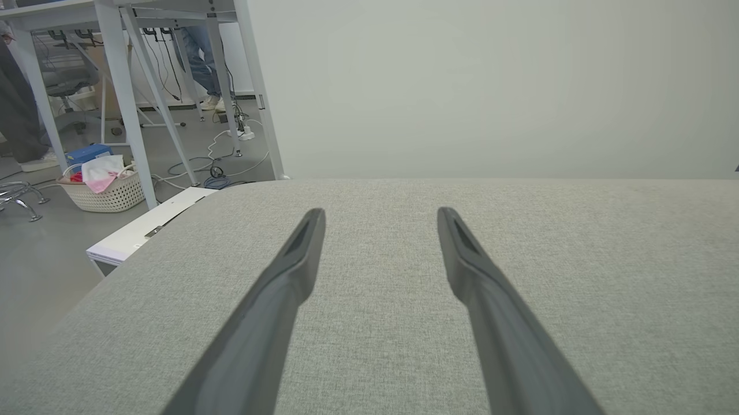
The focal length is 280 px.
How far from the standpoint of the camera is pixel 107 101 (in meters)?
1.952

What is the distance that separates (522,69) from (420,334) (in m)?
0.577

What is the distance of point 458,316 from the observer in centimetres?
23.1

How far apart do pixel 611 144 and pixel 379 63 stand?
559 millimetres

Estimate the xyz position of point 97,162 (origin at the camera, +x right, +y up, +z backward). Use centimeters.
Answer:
(-118.3, 15.4, -117.8)

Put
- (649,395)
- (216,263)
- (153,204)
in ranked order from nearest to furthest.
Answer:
(649,395)
(216,263)
(153,204)

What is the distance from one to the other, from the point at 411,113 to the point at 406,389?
1.849 ft

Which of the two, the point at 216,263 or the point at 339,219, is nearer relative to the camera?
the point at 216,263

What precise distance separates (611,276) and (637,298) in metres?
0.027

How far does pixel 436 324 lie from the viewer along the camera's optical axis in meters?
0.226

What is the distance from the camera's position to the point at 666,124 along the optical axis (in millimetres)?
585

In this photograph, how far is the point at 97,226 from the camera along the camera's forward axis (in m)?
1.106

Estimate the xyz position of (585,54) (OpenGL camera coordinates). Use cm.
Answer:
(42.9, 28.5, -53.8)

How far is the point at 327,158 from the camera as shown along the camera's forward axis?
73.2 centimetres

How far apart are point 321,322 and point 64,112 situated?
10.693ft

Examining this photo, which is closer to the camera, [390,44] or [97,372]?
[97,372]

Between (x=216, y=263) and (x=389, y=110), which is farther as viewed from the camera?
(x=389, y=110)

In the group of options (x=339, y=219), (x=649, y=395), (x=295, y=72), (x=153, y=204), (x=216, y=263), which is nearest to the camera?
(x=649, y=395)

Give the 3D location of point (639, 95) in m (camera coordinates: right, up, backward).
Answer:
(0.568, 0.216, -0.563)

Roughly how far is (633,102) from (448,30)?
1.392ft

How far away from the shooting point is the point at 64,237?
3.457ft

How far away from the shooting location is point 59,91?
1.864 m

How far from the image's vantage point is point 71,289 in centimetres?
81.1
